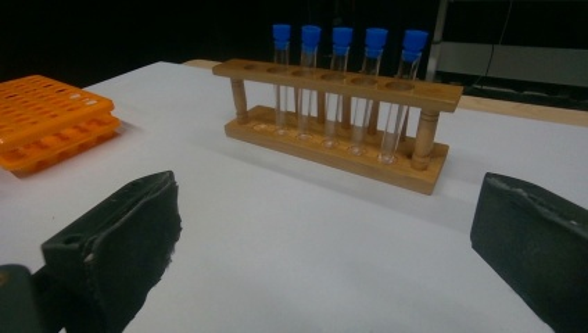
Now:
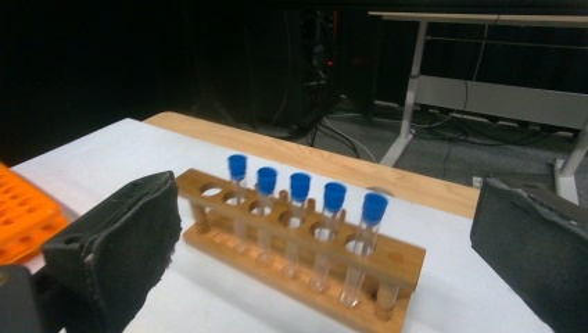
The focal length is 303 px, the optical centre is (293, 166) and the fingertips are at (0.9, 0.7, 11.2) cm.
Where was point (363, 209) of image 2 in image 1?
[404, 42]
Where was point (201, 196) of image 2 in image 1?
[245, 70]
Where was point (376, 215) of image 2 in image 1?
[417, 45]
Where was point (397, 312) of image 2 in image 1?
[433, 165]
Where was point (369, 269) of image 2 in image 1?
[410, 98]
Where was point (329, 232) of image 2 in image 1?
[369, 81]
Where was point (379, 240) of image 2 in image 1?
[417, 83]
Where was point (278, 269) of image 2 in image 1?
[317, 143]
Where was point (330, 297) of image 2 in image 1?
[368, 158]
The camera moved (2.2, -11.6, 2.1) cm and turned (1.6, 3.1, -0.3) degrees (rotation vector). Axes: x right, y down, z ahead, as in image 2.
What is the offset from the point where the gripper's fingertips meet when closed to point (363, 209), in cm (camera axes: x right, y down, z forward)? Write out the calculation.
Match in image 1: (404, 42)
Lens distortion: small
Corrected for the turn = (404, 42) rotated by (-1.6, -3.1, 0.3) degrees = (385, 54)
Shift in y = 54 - 209 = -155 px
Pixels from centre = 54 - 166 = -112 px
Depth = (focal length * move down - pixels from centre * move ahead) / shift = (303 * (-11.6) - (-112) * 2.1) / (-155) = (-3514.8 - (-235.2)) / (-155) = -3279.6 / (-155) = 21.2 cm
Right of the camera = (x - centre x) * depth / focal length = (363 - 293) * 21.2 / 303 = 4.9 cm
Down from the camera = (y - centre y) * depth / focal length = (209 - 166) * 21.2 / 303 = 3.0 cm
From the fingertips = (right, down, depth) - fingertips = (4.9, 3.0, 21.2) - (0.9, 0.7, 11.2) = (4.0, 2.3, 10.0) cm
Would the fingertips close on that exact spot? no
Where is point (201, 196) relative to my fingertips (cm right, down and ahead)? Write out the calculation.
Match in image 1: (245, 70)
Lens distortion: small
Corrected for the turn = (245, 70) rotated by (-1.6, -3.1, 0.3) degrees = (229, 78)
Shift in y = 78 - 196 = -118 px
Pixels from centre = 78 - 166 = -88 px
Depth = (focal length * move down - pixels from centre * move ahead) / shift = (303 * (-11.6) - (-88) * 2.1) / (-118) = (-3514.8 - (-184.8)) / (-118) = -3330 / (-118) = 28.2 cm
Right of the camera = (x - centre x) * depth / focal length = (201 - 293) * 28.2 / 303 = -8.6 cm
Down from the camera = (y - centre y) * depth / focal length = (196 - 166) * 28.2 / 303 = 2.8 cm
From the fingertips = (right, down, depth) - fingertips = (-8.6, 2.8, 28.2) - (0.9, 0.7, 11.2) = (-9.5, 2.1, 17.0) cm
Would the fingertips close on that exact spot? no
